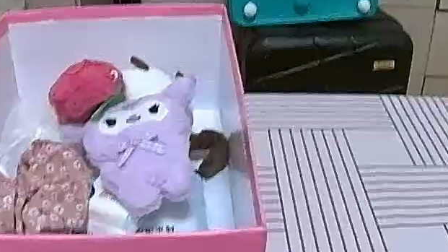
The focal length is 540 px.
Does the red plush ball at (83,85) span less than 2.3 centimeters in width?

No.

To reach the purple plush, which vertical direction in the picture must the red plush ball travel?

down

